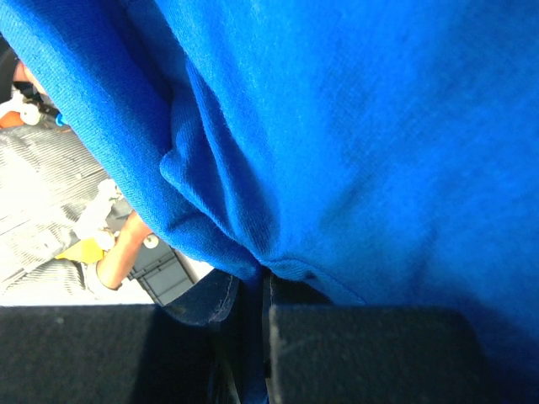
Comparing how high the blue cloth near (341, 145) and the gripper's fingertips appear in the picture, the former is higher.
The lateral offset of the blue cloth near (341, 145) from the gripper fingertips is 20 millimetres to the right.
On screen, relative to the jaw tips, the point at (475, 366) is lower.
